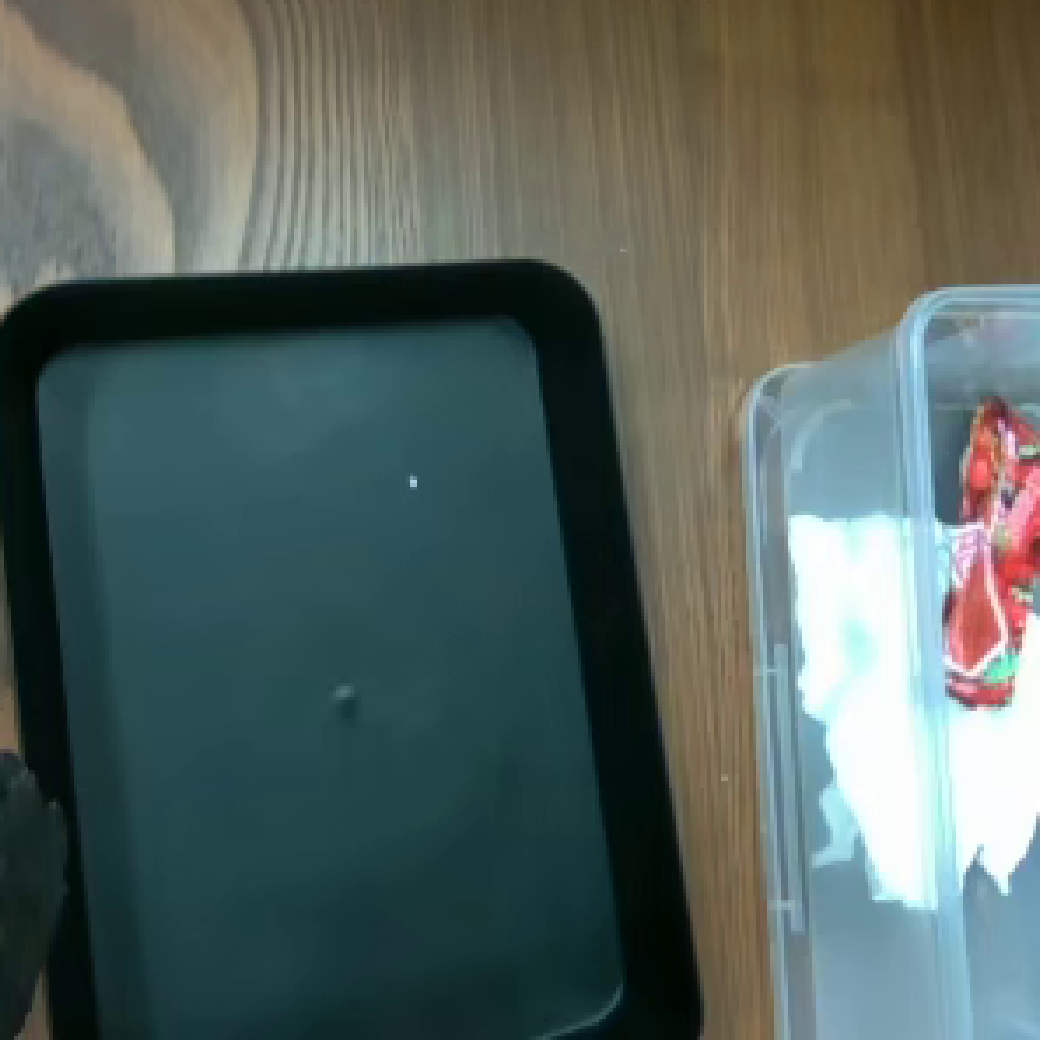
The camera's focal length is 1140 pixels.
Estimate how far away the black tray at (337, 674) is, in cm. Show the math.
Physical span ≈ 19.9 cm
Edges: (18, 698), (641, 632)
Span in pixels = √((641 - 18)² + (698 - 632)²) = 626 px
Depth = focal length · physical span / span in pixels = 1140 · 19.9 / 626 = 36.2 cm
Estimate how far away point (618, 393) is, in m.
0.426
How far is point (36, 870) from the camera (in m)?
0.093
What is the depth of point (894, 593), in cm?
38.2
